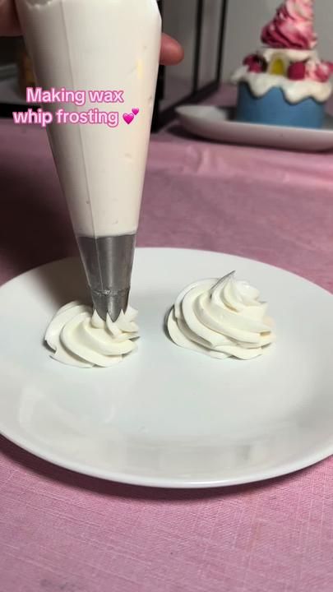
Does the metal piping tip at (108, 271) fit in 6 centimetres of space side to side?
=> yep
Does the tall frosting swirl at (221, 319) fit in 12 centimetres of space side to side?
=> yep
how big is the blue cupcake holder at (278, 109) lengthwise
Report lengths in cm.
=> around 7.3 centimetres
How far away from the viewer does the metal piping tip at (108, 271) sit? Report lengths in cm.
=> around 49.0 centimetres
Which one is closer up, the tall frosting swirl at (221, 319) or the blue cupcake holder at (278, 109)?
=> the tall frosting swirl
